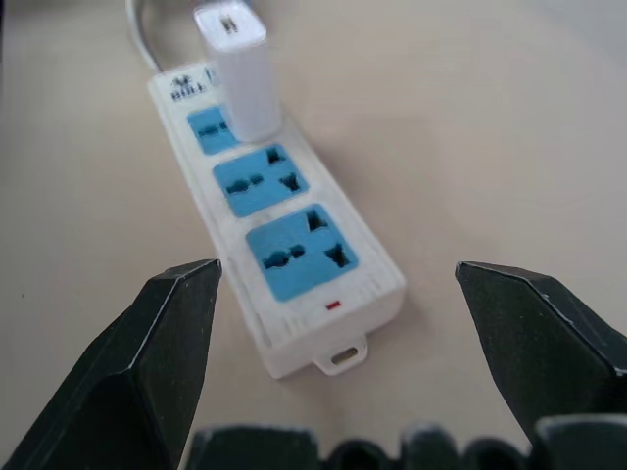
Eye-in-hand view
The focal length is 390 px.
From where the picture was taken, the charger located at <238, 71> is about 0.167 meters away.
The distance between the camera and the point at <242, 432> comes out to 0.049 meters.
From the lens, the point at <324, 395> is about 0.157 meters away.
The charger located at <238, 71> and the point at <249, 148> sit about 0.037 meters from each other.
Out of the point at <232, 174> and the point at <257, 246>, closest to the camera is the point at <257, 246>.
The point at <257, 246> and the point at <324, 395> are 0.066 meters apart.
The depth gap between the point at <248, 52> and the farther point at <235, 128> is 0.025 meters.
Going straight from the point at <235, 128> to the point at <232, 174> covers 0.025 meters.
